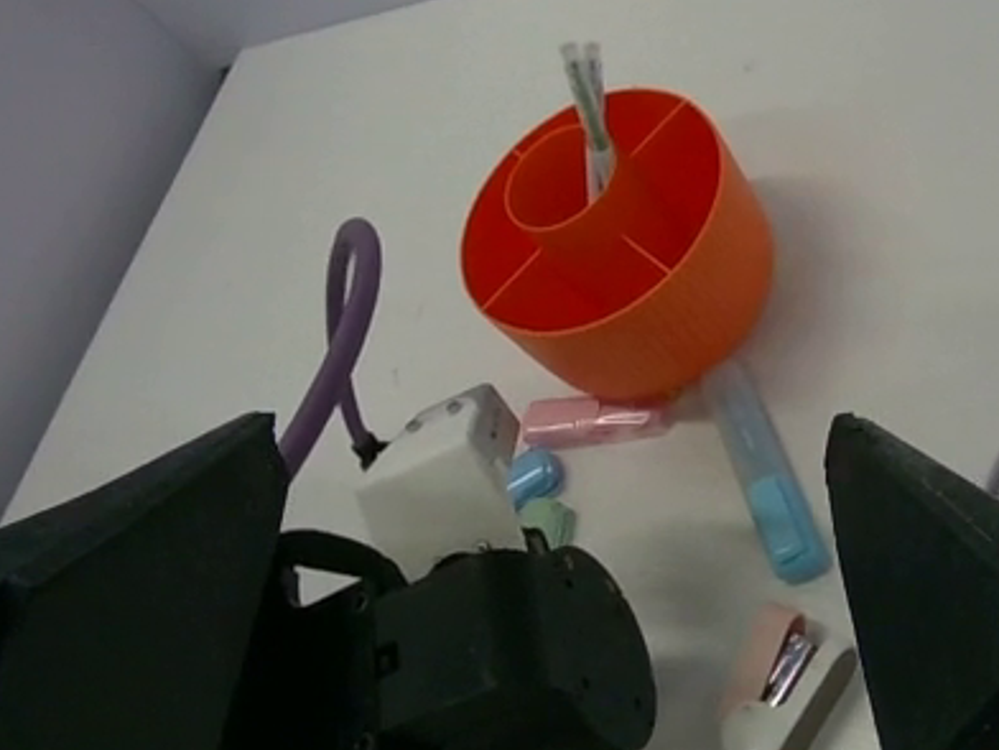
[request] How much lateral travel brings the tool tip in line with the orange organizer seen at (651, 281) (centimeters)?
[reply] right 3.4
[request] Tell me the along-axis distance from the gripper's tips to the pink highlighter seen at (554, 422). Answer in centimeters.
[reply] 22.2
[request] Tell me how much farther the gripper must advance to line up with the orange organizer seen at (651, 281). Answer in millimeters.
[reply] 246
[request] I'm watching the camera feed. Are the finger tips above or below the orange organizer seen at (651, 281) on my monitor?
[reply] below
